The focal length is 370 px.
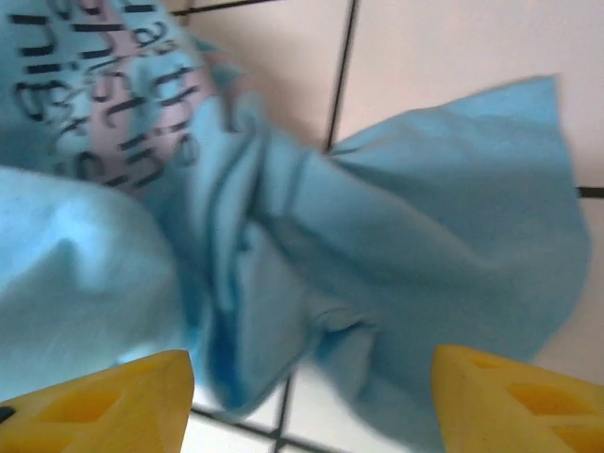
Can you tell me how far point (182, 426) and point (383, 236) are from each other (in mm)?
90

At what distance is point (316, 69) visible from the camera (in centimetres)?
17.2

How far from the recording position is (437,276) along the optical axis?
130 mm

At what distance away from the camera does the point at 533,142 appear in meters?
0.131

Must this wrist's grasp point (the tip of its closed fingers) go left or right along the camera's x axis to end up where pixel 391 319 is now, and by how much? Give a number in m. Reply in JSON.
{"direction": "right", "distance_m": 0.030}

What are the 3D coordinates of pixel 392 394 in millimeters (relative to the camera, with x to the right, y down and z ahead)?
(30, 55, 124)

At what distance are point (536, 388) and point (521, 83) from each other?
11.5 centimetres

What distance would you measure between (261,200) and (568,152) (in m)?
0.112

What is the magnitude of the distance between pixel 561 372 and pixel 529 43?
118 millimetres

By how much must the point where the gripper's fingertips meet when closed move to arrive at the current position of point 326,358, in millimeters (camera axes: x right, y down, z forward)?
(6, 10, 36)

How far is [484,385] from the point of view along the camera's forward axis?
6.9 cm

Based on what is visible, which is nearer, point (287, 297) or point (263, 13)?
point (287, 297)

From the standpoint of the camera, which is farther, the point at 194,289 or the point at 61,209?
the point at 194,289

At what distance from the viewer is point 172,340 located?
0.127 m

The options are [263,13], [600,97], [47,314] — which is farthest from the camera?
[263,13]

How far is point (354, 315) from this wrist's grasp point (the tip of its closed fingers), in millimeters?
40

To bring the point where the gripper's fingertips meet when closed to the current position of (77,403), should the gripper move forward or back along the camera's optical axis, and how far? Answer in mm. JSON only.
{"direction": "back", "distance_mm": 22}

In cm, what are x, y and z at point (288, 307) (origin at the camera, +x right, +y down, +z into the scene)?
(-0.5, 2.6, 12.9)

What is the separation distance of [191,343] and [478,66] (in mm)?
152

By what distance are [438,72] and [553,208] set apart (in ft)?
0.227

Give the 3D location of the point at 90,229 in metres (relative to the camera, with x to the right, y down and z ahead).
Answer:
(-0.063, 0.000, 0.111)

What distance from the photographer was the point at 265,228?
150 mm

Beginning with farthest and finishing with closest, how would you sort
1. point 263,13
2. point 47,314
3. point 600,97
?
point 263,13, point 600,97, point 47,314

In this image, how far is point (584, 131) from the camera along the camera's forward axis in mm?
127

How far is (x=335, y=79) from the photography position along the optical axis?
16.7 cm

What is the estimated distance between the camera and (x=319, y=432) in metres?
0.130
